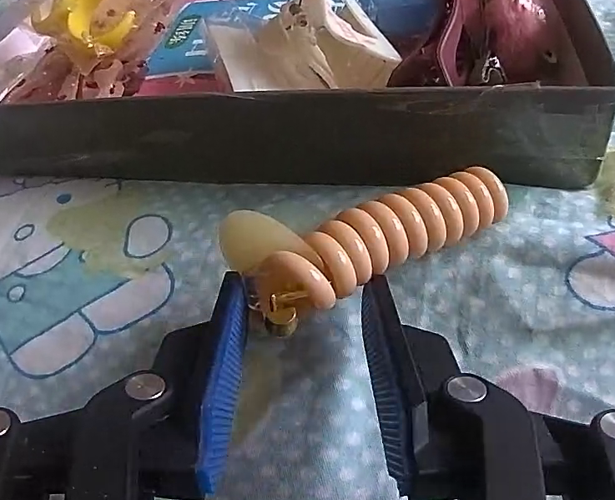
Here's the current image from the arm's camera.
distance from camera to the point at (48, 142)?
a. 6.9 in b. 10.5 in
a. 6.9 in
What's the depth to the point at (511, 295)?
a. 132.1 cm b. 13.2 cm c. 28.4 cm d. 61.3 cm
b. 13.2 cm
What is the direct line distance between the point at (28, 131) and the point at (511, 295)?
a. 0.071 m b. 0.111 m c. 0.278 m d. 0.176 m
d. 0.176 m
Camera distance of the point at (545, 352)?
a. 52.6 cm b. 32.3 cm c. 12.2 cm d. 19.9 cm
c. 12.2 cm
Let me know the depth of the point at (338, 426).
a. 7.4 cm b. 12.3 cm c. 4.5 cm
b. 12.3 cm
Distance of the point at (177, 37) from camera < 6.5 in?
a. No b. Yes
a. No
